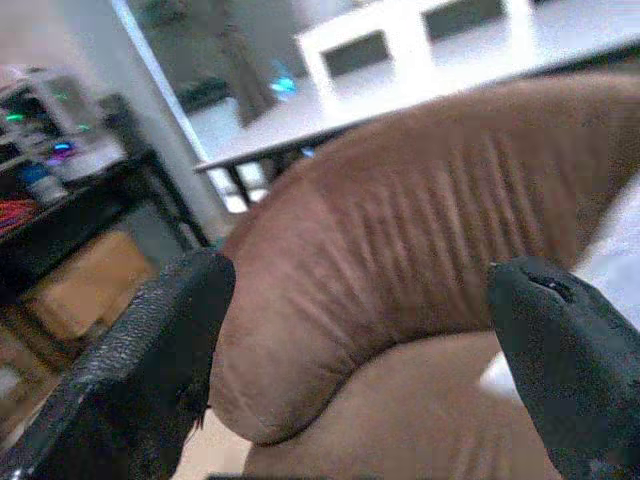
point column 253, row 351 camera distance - 24.2 inches.
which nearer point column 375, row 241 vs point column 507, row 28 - Point column 375, row 241.
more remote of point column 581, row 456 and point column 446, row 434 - Point column 446, row 434.
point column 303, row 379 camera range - 25.9 inches.
